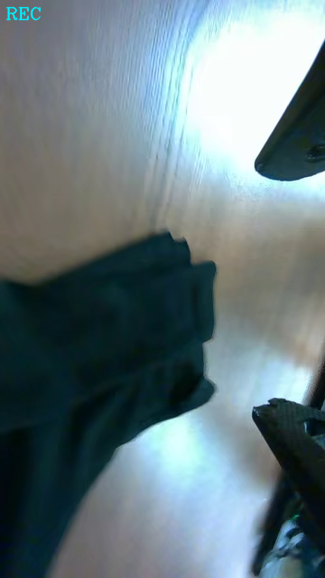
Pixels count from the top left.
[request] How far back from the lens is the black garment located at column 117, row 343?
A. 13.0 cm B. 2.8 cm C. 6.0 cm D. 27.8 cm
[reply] D.
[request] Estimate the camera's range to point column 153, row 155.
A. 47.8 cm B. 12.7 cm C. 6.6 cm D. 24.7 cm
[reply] D.
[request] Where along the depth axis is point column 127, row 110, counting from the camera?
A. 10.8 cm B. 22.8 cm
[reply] B.
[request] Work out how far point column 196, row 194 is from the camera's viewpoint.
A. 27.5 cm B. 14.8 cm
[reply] A.
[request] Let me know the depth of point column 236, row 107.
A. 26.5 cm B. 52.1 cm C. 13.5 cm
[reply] A.
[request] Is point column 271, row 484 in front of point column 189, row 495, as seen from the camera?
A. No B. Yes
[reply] A.
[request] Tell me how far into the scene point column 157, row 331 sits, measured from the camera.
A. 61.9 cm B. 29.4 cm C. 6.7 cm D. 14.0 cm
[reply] B.
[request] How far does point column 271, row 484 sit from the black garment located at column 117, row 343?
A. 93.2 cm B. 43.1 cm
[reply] B.
